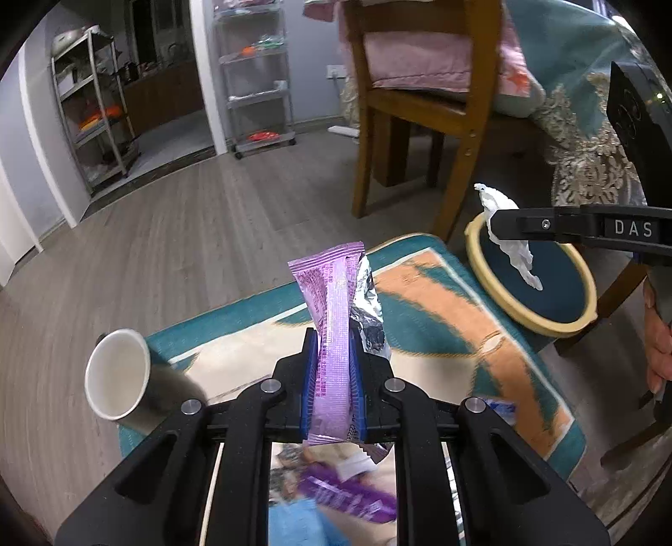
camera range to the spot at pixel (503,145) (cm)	39.1
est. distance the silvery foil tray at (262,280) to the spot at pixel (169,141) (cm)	no silvery foil tray in view
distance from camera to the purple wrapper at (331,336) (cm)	11.1
